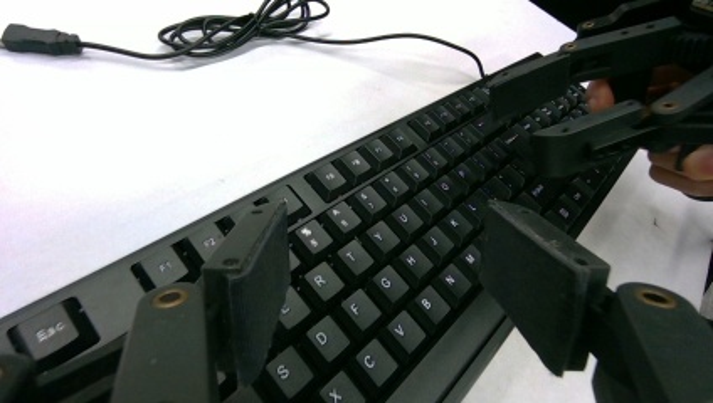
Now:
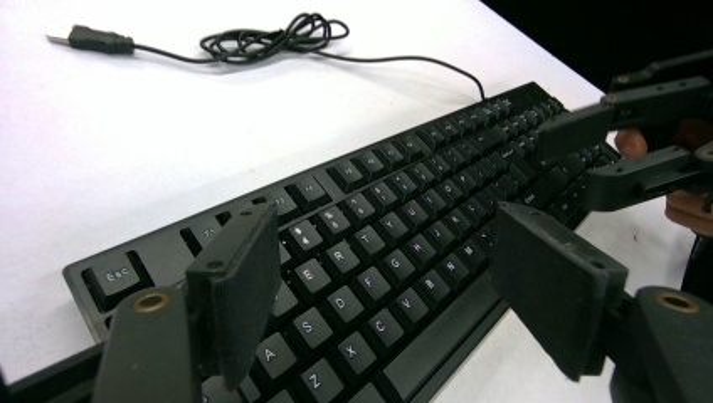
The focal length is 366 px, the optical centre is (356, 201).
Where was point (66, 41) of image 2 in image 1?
[1, 43]
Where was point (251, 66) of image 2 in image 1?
[220, 57]
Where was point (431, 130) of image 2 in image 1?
[424, 118]
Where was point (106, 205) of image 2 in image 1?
[51, 238]
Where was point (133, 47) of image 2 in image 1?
[80, 46]
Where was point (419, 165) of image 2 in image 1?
[411, 161]
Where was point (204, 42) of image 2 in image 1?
[163, 35]
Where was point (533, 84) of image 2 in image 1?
[537, 55]
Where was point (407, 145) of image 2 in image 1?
[397, 139]
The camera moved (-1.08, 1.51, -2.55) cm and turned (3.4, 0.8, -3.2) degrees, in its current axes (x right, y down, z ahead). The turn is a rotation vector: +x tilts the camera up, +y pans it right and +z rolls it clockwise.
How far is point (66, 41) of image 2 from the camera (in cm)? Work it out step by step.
Match in image 1: (1, 43)
Lens distortion: small
With the camera's turn undone = (1, 43) rotated by (-3.4, -0.8, 3.2) degrees = (9, 47)
Disparity in x = 9 - 66 = -57 px
Pixels from centre = 9 - 356 = -347 px
Depth = (focal length * move right - pixels from centre * move ahead) / disparity = (366 * (-1.08) - (-347) * (-2.55)) / (-57) = (-395.28 - 884.85) / (-57) = -1280.13 / (-57) = 22.5 cm
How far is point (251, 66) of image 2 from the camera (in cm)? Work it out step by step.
Match in image 1: (220, 57)
Lens distortion: small
With the camera's turn undone = (220, 57) rotated by (-3.4, -0.8, 3.2) degrees = (225, 74)
Disparity in x = 225 - 251 = -26 px
Pixels from centre = 225 - 356 = -131 px
Depth = (focal length * move right - pixels from centre * move ahead) / disparity = (366 * (-1.08) - (-131) * (-2.55)) / (-26) = (-395.28 - 334.05) / (-26) = -729.33 / (-26) = 28.1 cm
